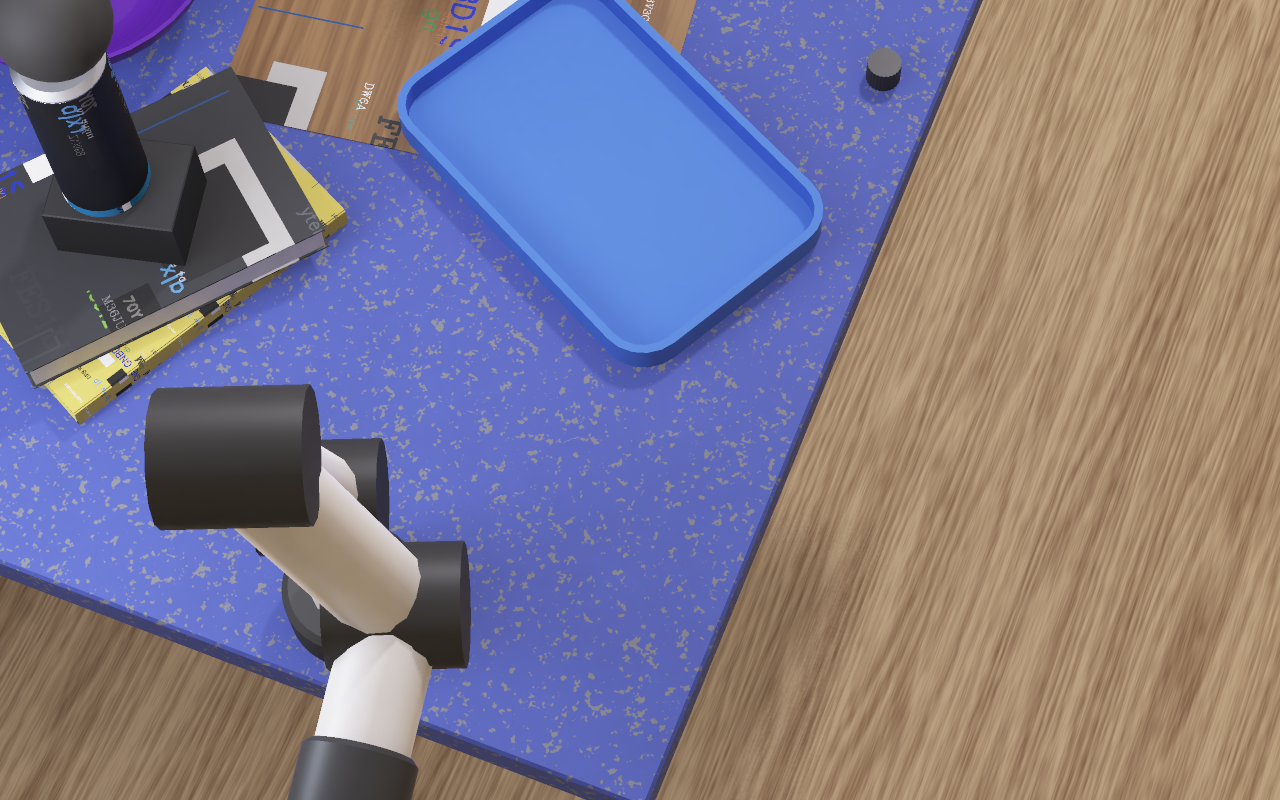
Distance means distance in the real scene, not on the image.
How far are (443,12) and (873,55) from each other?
279 millimetres

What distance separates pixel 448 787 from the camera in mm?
2286

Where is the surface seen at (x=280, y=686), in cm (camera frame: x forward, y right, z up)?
(233.0, -32.2, -25.7)

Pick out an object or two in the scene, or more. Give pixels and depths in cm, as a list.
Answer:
- book [144, 297]: 155.3 cm
- can [88, 139]: 144.7 cm

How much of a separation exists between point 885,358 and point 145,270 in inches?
41.00

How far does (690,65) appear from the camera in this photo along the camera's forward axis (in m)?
1.63

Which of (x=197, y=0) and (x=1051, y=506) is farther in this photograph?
(x=1051, y=506)

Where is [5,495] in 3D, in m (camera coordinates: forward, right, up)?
(1.540, -0.376, -0.057)

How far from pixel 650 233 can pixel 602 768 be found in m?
0.34

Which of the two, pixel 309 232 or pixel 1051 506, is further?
pixel 1051 506

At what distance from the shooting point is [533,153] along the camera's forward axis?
1628 millimetres

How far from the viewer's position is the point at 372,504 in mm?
1332

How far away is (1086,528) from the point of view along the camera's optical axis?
237.7 centimetres

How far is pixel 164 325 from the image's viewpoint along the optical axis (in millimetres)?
1567

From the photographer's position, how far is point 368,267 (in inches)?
62.99

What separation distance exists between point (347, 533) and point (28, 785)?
125.5 cm

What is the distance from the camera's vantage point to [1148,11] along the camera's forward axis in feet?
8.59
